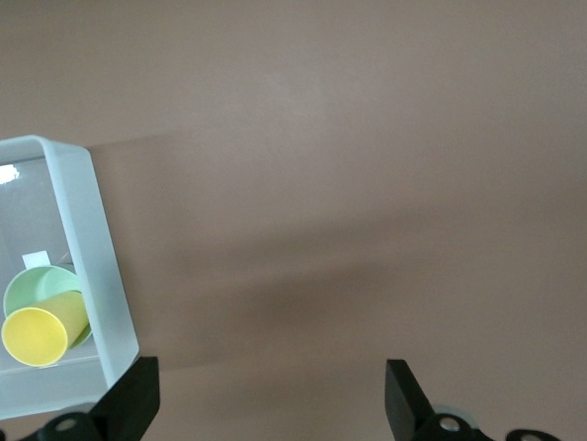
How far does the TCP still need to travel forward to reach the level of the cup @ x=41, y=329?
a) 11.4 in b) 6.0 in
a) 11.4 in

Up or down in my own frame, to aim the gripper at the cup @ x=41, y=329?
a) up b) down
b) down

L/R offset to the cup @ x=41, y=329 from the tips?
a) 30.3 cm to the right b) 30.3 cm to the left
b) 30.3 cm to the left

